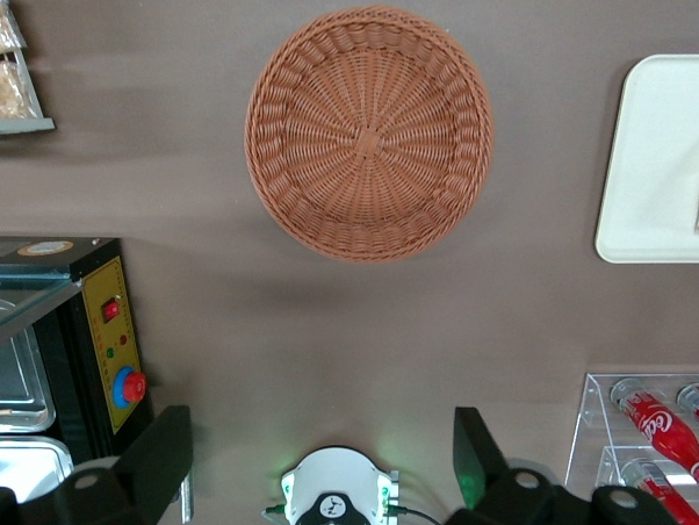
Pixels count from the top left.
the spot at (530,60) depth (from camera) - 55.1 cm
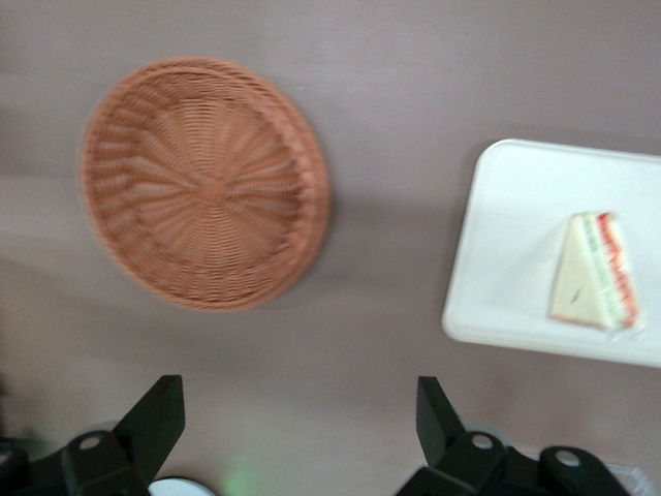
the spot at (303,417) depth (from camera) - 61.7 cm
